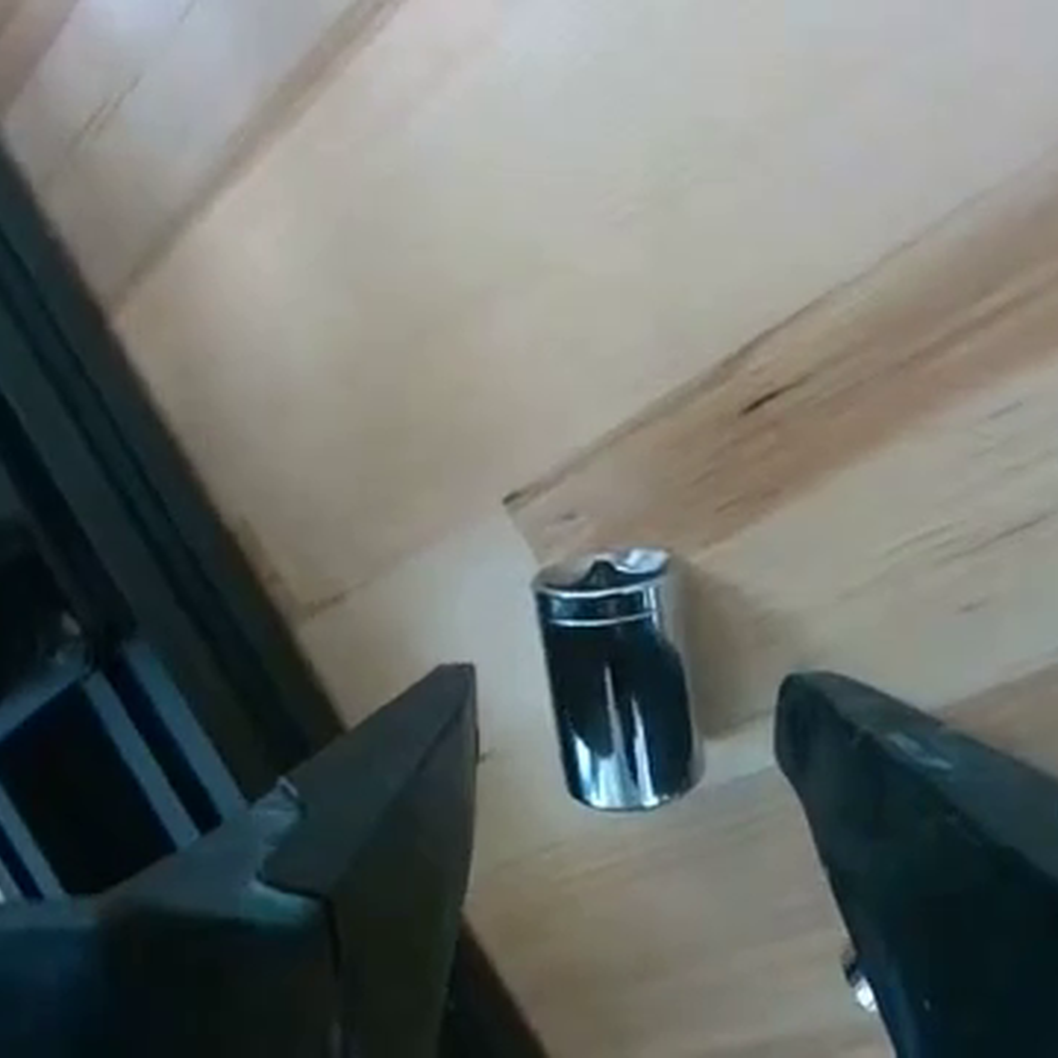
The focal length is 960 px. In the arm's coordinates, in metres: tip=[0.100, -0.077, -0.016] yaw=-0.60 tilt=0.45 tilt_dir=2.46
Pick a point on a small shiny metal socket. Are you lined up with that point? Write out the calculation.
Small shiny metal socket: at (618, 683)
Going straight down, the gripper lands at: (645, 703)
Offset right in the picture ≈ 0.000 m
Offset up in the picture ≈ 0.007 m
Picture right, in the arm's axes = (cos(yaw), sin(yaw)) = (cos(-0.60), sin(-0.60)) = (0.825, -0.565)
Picture up, in the arm's axes = (-sin(yaw), cos(yaw)) = (0.565, 0.825)
Move = offset right × picture right + offset up × picture up = 0.000 × (0.825, -0.565) + 0.007 × (0.565, 0.825) = (0.004, 0.006) m
Target = tip + move = (0.100, -0.077) + (0.004, 0.006) = (0.104, -0.071) m
Distance to move = √(0.004² + 0.006²) = 0.007 m
Lined up (within 0.02 m)? 0.007 < 0.02, so yes
